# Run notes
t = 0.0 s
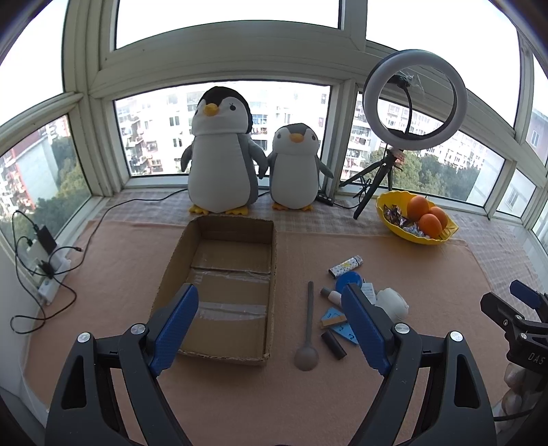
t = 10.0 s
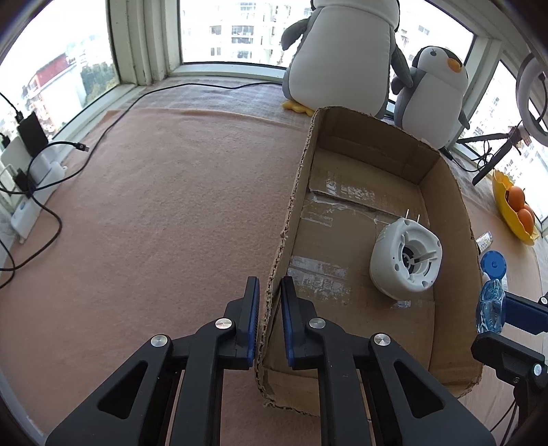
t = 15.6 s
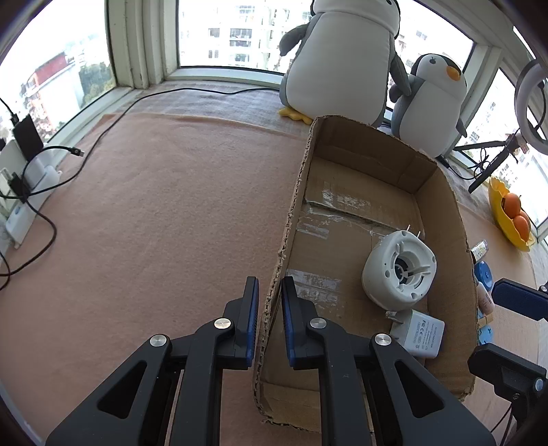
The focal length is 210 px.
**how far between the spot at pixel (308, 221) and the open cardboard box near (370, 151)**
12 cm

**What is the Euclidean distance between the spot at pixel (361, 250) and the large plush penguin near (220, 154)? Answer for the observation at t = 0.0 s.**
37 cm

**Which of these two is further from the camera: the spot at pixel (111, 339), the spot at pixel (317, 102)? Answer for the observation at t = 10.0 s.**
the spot at pixel (317, 102)

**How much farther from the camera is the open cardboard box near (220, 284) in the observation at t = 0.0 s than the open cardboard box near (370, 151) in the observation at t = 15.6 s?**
14 cm

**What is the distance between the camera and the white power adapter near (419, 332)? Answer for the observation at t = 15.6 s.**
12 cm

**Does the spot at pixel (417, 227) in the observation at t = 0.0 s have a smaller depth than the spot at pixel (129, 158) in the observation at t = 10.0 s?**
no

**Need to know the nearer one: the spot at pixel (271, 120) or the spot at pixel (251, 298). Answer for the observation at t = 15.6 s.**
the spot at pixel (251, 298)

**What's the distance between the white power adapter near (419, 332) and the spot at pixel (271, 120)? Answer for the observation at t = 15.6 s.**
32 cm

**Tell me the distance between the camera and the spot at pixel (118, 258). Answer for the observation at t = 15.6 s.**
15 cm

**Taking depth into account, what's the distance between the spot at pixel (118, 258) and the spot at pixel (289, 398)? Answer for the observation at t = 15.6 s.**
18 cm

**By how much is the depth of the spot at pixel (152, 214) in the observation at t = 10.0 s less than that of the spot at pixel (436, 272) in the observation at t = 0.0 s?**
21 cm

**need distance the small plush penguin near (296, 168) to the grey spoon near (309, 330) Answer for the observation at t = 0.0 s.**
34 cm

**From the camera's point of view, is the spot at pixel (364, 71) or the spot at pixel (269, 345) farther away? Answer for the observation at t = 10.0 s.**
the spot at pixel (364, 71)

